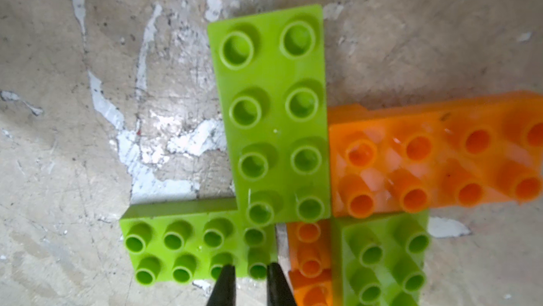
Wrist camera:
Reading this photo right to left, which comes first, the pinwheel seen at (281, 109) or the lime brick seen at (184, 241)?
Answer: the pinwheel
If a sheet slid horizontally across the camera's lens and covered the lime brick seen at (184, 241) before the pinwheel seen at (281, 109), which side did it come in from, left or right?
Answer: left
